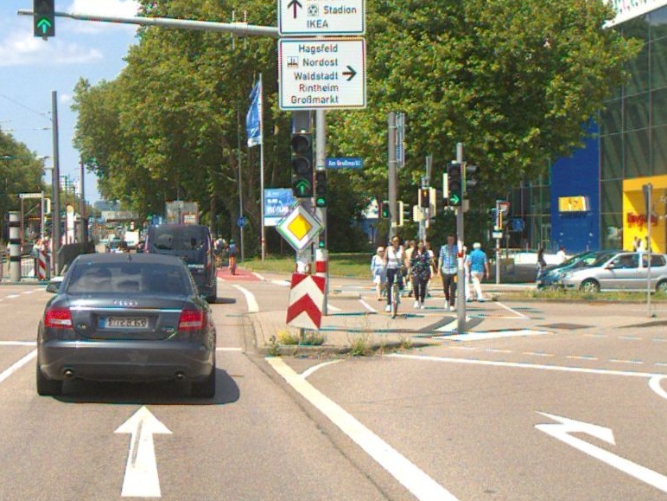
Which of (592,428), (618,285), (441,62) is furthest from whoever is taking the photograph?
(441,62)

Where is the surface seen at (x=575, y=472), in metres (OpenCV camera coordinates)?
(1.67, 1.46, 9.97)

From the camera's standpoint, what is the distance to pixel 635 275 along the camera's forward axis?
45658 mm

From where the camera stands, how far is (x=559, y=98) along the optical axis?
217 feet

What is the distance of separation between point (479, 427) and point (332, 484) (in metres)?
3.24

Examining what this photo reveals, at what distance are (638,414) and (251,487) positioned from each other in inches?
237

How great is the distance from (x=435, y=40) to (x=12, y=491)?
5919cm

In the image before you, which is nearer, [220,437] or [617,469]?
[617,469]

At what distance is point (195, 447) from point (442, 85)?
180 ft

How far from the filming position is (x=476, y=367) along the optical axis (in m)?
19.3

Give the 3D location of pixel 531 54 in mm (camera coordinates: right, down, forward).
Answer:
(9091, -8609, 65950)

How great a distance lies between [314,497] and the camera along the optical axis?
8575mm

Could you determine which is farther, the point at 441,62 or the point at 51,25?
the point at 441,62

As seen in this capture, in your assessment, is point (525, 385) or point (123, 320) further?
point (525, 385)

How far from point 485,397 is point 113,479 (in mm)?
6667

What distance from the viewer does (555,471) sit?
32.7ft

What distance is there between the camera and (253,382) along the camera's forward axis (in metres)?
16.0

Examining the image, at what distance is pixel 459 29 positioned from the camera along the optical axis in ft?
216

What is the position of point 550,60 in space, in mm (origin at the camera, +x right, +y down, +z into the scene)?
(10004, -8427, 66350)

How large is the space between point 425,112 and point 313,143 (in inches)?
538

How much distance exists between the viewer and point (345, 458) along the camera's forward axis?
10266mm

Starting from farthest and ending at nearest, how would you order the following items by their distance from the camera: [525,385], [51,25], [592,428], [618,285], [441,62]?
[441,62] > [618,285] > [51,25] > [525,385] > [592,428]

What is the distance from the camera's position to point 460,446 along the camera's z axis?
11074 millimetres
